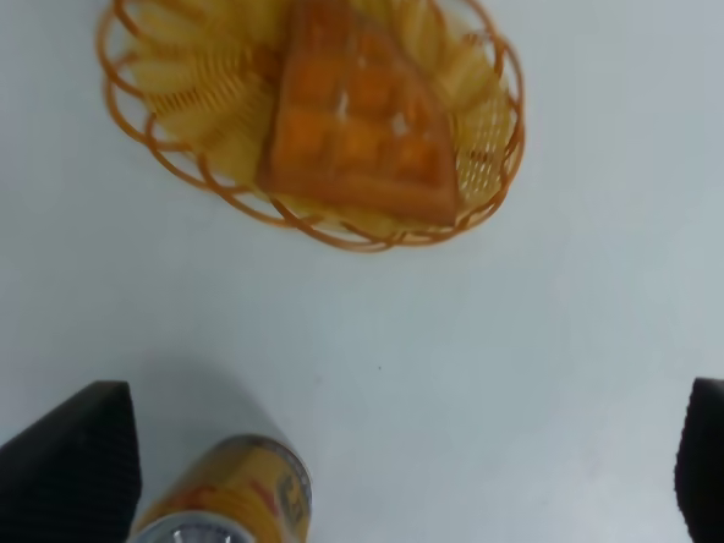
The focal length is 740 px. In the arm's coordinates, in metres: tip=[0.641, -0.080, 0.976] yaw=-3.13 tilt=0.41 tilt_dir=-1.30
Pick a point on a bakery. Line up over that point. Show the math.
Bakery: pixel (355, 115)
Going straight down, the gripper lands at: (436, 310)
Gap right in the image ≈ -0.034 m
Gap up in the image ≈ 0.087 m
Image right, in the arm's axes = (cos(yaw), sin(yaw)) = (cos(-3.13), sin(-3.13)) = (-1.000, -0.012)
Image up, in the arm's axes = (-sin(yaw), cos(yaw)) = (0.012, -1.000)
Move = gap right × image right + gap up × image up = -0.034 × (-1.000, -0.012) + 0.087 × (0.012, -1.000) = (0.035, -0.087) m
Target = tip + move = (0.641, -0.080) + (0.035, -0.087) = (0.676, -0.167) m
Distance to move = √(0.035² + (-0.087)²) = 0.094 m
Lined up already (within 0.02 m)? 0.094 ≥ 0.02, so no
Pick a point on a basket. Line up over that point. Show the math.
Basket: pixel (159, 72)
Going straight down, the gripper lands at: (436, 310)
Gap right in the image ≈ -0.126 m
Gap up in the image ≈ 0.110 m
Image right, in the arm's axes = (cos(yaw), sin(yaw)) = (cos(-3.13), sin(-3.13)) = (-1.000, -0.012)
Image up, in the arm's axes = (-sin(yaw), cos(yaw)) = (0.012, -1.000)
Move = gap right × image right + gap up × image up = -0.126 × (-1.000, -0.012) + 0.110 × (0.012, -1.000) = (0.127, -0.108) m
Target = tip + move = (0.641, -0.080) + (0.127, -0.108) = (0.768, -0.188) m
Distance to move = √(0.127² + (-0.108)²) = 0.167 m
Lined up already (within 0.02 m)? 0.167 ≥ 0.02, so no
